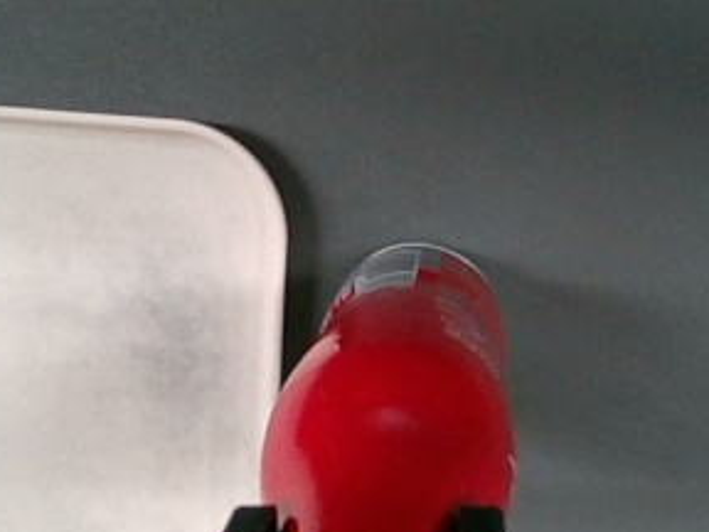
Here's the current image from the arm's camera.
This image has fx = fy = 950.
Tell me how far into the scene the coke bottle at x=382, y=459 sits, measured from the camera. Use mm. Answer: 149
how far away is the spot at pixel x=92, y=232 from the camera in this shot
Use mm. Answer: 299
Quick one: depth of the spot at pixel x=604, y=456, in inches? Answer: 11.5
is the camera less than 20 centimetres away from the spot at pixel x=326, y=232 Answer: no
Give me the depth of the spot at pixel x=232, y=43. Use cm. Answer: 28.3
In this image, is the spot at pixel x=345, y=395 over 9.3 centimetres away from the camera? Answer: yes
